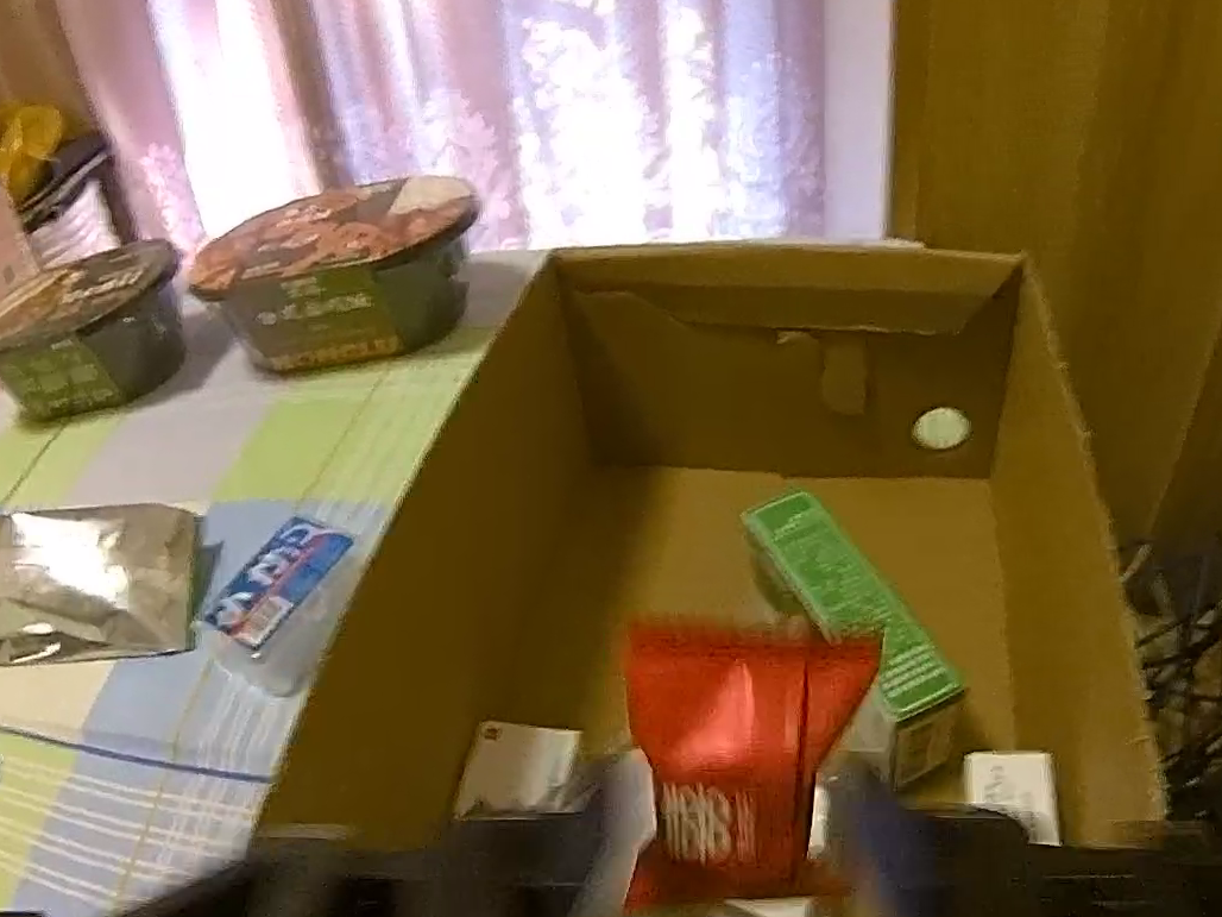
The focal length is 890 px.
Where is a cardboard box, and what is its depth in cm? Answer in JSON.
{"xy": [808, 565], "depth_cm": 33.3}
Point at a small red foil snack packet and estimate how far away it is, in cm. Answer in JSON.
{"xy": [736, 715], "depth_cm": 14.5}
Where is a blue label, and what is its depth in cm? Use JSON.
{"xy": [307, 548], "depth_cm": 39.6}
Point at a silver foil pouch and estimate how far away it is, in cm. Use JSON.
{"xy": [43, 586], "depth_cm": 37.1}
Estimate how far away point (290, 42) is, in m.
1.178
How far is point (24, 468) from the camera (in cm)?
51.4
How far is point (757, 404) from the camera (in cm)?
41.8
